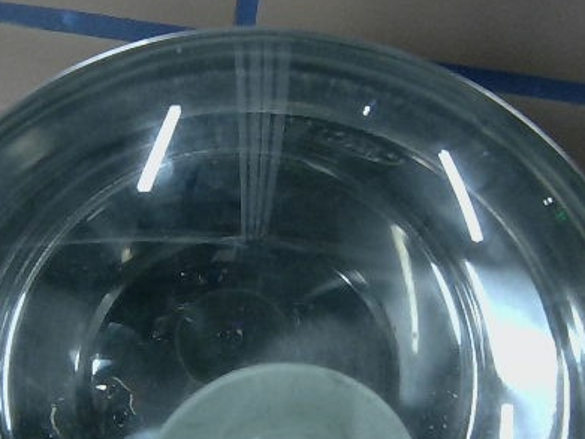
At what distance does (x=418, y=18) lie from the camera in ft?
1.086

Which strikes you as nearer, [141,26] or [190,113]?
[190,113]

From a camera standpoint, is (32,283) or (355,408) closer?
(355,408)

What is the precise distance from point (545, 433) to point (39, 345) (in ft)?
0.574

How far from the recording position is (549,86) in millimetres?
341

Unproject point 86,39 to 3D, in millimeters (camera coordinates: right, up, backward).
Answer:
(-92, 80, -311)

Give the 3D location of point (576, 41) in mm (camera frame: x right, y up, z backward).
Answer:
(134, 84, -342)

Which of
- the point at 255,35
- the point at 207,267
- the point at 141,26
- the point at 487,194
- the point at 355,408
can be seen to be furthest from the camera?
the point at 141,26

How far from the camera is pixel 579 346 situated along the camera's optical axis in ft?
0.707

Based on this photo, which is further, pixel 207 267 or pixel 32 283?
pixel 207 267

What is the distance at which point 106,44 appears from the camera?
31.2cm

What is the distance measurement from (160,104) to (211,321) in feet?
0.344

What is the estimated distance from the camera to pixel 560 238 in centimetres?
20.9

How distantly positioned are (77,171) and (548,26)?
9.45 inches

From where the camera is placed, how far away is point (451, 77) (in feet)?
0.651

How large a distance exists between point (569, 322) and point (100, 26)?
22.8cm

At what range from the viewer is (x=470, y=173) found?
8.33 inches

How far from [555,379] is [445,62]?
0.167 metres

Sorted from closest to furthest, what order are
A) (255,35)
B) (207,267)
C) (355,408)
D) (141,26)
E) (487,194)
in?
(355,408), (255,35), (487,194), (207,267), (141,26)

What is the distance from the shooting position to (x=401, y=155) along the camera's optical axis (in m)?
0.217

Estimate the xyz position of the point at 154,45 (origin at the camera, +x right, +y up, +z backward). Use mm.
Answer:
(-37, 47, -188)

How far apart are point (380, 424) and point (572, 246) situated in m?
0.085

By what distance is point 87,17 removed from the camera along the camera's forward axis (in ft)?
1.018
